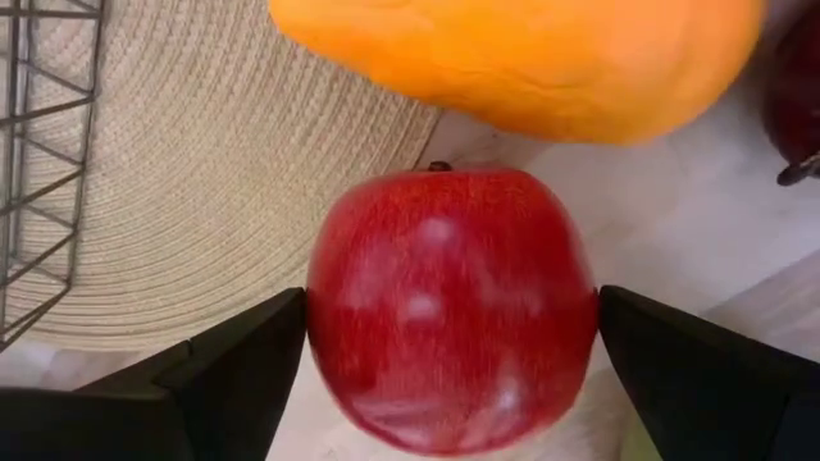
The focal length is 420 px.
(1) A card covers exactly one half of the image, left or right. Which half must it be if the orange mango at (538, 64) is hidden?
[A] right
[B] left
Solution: [A]
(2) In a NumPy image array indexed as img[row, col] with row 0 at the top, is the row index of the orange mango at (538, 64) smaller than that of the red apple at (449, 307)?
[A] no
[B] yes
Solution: [B]
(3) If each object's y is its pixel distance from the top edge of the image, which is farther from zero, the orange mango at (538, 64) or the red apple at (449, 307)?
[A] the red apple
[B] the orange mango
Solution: [A]
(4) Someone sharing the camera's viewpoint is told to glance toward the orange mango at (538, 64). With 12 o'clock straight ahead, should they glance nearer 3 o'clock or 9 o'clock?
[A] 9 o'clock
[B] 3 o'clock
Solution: [B]
